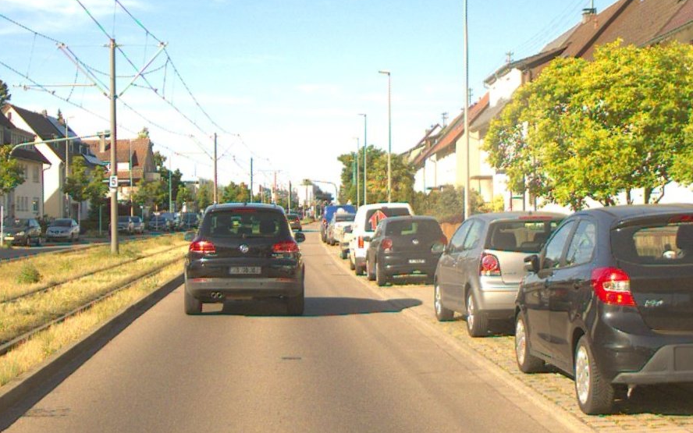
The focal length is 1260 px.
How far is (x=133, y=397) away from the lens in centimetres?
1052

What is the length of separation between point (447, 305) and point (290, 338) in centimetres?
318

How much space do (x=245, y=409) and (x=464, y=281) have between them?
231 inches

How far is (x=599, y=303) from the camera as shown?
952cm

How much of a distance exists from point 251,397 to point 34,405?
1.78m

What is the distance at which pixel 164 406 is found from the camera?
32.6ft

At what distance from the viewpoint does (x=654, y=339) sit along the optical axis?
914 cm

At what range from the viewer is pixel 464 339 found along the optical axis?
14816mm

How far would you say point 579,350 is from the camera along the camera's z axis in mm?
9798

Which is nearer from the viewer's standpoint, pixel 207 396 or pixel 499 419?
pixel 499 419

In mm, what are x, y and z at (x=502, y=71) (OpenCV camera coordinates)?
(8679, -7696, 70620)

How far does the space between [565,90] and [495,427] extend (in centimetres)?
2074

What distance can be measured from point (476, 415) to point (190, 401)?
2.31 metres

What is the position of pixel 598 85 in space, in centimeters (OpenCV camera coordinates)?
(562, -279, 2837)

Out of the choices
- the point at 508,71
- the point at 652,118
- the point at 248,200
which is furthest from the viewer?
the point at 508,71

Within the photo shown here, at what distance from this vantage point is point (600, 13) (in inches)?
2479

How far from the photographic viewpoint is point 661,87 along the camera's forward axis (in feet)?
88.2

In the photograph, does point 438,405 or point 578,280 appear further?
point 438,405

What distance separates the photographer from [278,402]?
1029 cm

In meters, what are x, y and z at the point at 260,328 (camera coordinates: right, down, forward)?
(-1.15, 1.42, 16.77)

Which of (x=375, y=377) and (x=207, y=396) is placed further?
(x=375, y=377)

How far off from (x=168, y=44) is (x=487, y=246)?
2980 centimetres

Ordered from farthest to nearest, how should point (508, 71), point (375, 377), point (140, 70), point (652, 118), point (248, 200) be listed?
point (508, 71) → point (140, 70) → point (652, 118) → point (248, 200) → point (375, 377)
